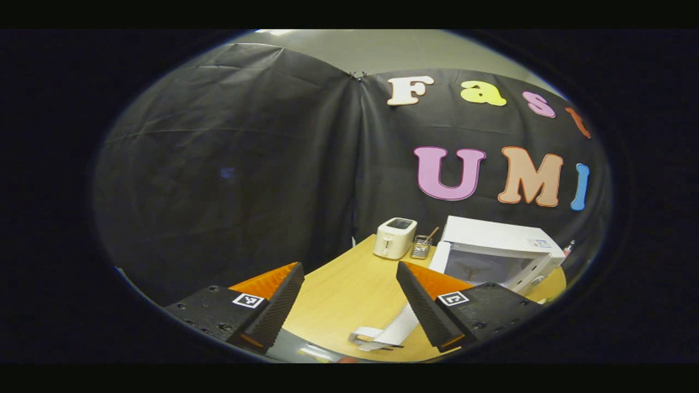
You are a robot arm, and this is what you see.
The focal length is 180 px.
How far from the camera would you say the surface at (267, 263) is? In mm, please.

603 millimetres

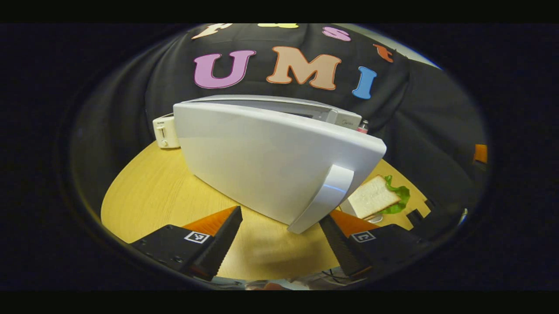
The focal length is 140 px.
How far from the camera would you say the surface at (259, 89) is? In mm, please.

565 millimetres

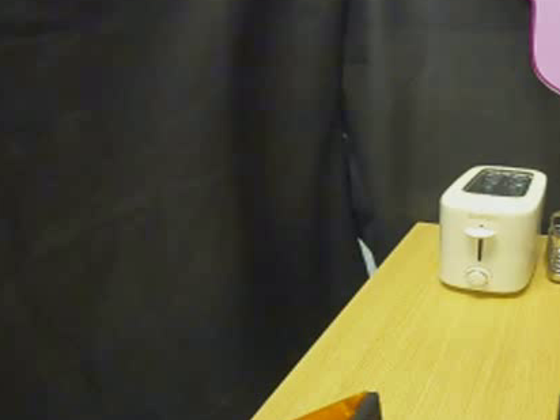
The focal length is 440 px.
How far from the camera would you say the surface at (388, 11) is? In mm, please.

685 millimetres

